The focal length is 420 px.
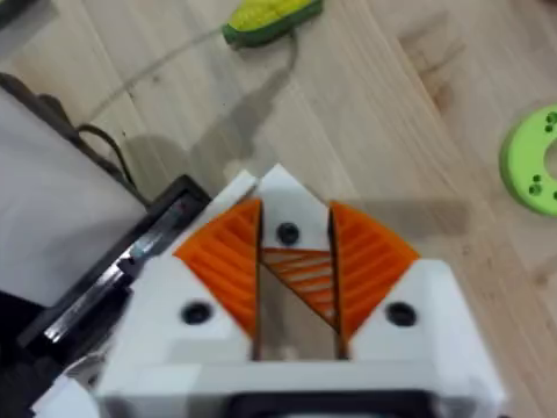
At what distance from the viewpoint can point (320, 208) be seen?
0.662 feet

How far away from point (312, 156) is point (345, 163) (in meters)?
0.028

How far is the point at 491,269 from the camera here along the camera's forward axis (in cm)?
34.8

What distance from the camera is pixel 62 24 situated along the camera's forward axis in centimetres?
39.0

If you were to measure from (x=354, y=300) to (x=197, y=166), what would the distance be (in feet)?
0.904

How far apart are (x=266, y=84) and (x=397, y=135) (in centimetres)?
12.1

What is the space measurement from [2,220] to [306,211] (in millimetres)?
123

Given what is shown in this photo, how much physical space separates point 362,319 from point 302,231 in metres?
0.095

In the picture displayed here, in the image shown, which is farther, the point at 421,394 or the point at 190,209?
the point at 190,209

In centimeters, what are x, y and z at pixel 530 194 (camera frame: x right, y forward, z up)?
(20.0, 33.1, 1.1)

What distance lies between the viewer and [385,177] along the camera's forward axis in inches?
14.07

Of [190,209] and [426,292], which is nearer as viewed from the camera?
[426,292]

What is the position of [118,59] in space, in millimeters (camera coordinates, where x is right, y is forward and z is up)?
(-143, 383, 134)

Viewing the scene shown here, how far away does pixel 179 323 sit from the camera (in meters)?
0.113

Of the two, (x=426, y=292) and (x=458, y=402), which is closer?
(x=458, y=402)

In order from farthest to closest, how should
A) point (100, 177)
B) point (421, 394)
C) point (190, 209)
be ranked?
1. point (190, 209)
2. point (100, 177)
3. point (421, 394)

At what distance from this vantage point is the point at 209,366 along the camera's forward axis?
0.327 ft

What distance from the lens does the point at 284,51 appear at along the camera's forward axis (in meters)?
0.367

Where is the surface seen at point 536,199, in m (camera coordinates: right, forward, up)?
(0.201, 0.325, 0.008)

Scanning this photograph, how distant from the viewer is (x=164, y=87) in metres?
0.379

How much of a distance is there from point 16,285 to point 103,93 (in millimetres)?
269

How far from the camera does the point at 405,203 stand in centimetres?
35.6

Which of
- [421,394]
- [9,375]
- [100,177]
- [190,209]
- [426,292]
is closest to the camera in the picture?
[421,394]
